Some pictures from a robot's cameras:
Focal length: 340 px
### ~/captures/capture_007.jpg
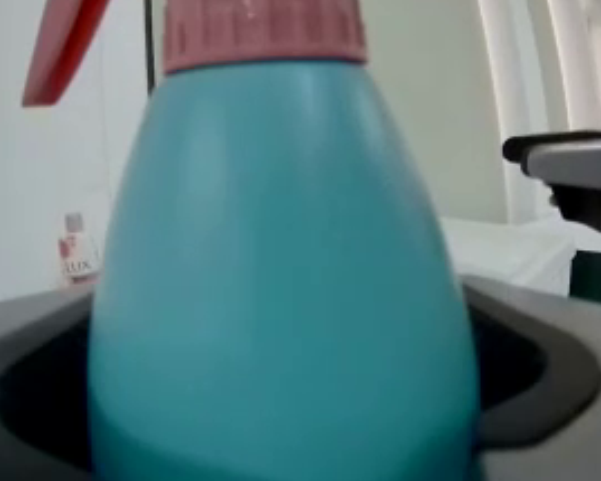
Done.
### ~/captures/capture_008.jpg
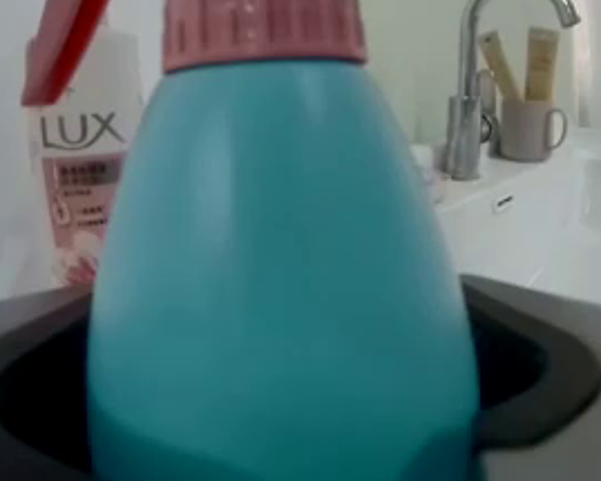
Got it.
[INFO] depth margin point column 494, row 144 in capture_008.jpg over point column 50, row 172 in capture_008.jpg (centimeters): 34
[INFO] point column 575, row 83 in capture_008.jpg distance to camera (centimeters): 101
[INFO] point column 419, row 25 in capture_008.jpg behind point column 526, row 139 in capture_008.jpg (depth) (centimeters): 11
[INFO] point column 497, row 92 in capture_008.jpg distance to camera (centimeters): 48
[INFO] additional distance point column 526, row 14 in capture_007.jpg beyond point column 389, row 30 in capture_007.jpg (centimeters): 21
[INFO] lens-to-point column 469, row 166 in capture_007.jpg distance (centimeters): 144
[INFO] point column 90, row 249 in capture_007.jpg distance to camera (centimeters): 54
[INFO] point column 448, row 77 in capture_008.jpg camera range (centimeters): 66
